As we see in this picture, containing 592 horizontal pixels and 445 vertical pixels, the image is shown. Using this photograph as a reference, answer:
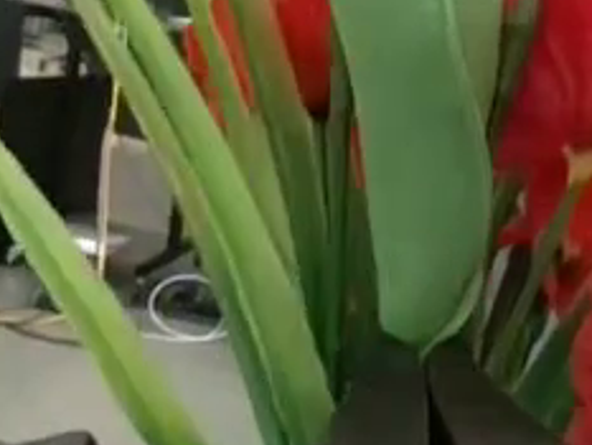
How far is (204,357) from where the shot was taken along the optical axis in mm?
2715

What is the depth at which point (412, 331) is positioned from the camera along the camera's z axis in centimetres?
11.8

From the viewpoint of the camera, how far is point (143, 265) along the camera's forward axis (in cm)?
311.7

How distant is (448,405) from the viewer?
8.3 centimetres

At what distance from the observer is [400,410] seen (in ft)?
0.267

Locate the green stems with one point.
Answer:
(278,217)

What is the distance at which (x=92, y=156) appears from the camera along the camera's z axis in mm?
3094

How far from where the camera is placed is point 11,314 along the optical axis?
2766mm

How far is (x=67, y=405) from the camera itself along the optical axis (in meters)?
2.274
